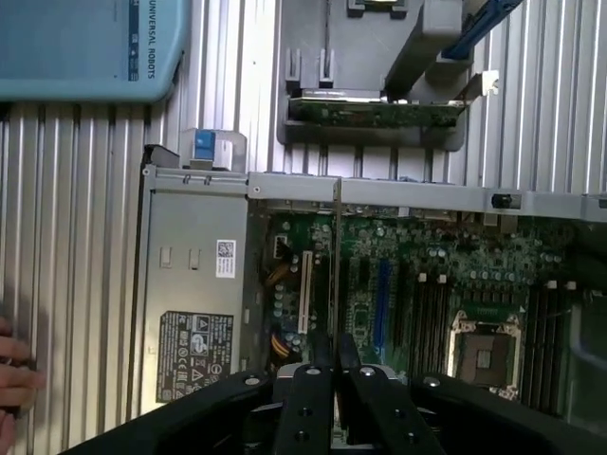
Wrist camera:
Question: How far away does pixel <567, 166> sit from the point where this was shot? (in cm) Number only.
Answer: 41.8

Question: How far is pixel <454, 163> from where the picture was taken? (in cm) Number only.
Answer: 41.9

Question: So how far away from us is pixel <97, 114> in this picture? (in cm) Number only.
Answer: 41.8

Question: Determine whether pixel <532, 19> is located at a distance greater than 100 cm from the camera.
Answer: No.

